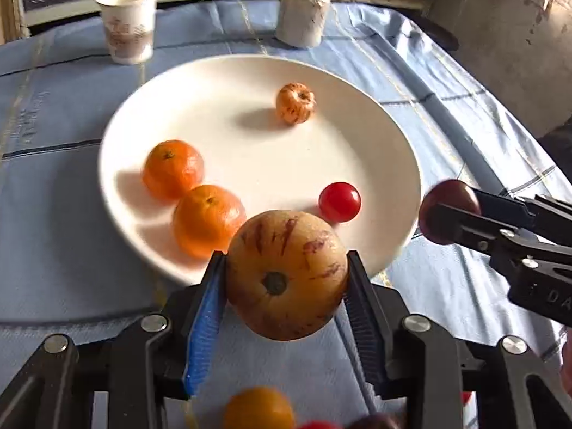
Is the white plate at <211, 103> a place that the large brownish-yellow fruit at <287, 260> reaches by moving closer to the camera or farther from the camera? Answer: farther
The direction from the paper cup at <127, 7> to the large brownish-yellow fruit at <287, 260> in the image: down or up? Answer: down
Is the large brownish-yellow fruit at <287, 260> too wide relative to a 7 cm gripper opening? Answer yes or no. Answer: no
